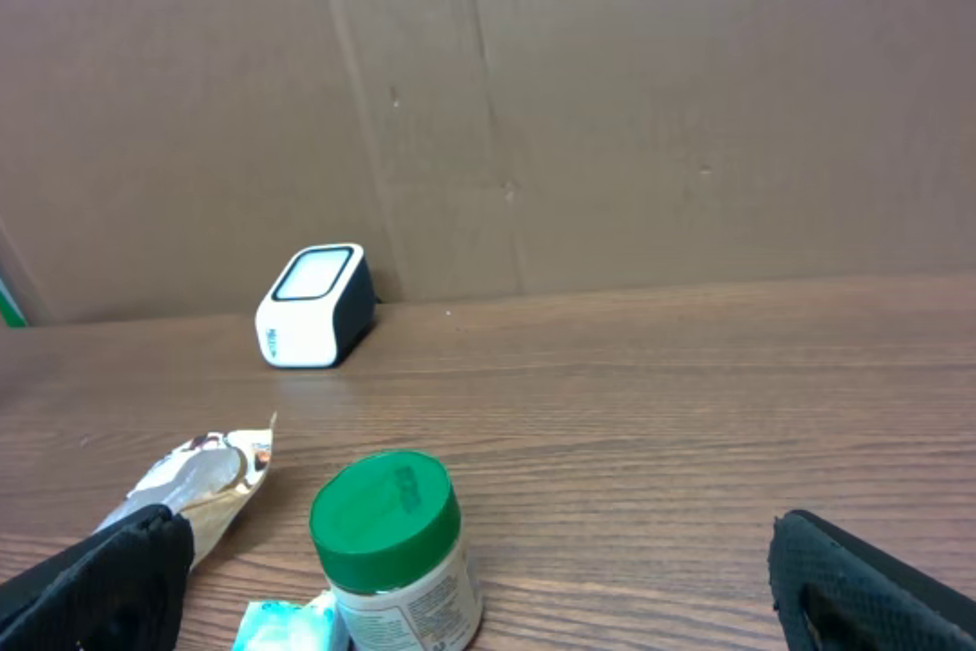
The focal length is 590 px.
<question>How far forward along the gripper's pointing direction does the green-lidded jar sit relative to the gripper's fingertips (cm)? A rough figure will do. Spell it out.</question>
<answer>thirteen centimetres</answer>
<question>How much left-right adjustment before the fingers are lined up with the green-lidded jar (cm)? A rough figure will do. Spell it out.</question>
<answer>five centimetres left</answer>
